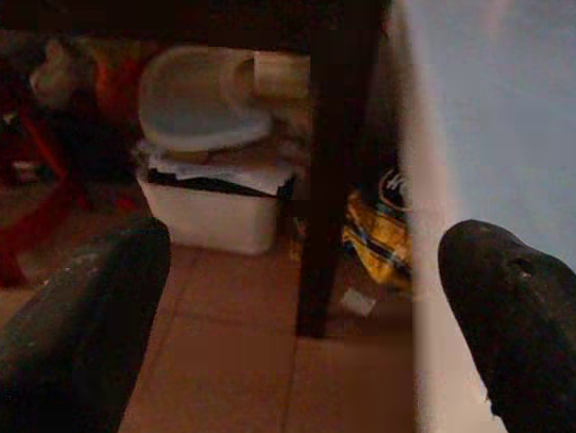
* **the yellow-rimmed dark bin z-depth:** Not in frame.
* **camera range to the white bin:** 86.5 cm.
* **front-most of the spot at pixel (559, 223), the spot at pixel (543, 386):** The spot at pixel (543, 386).
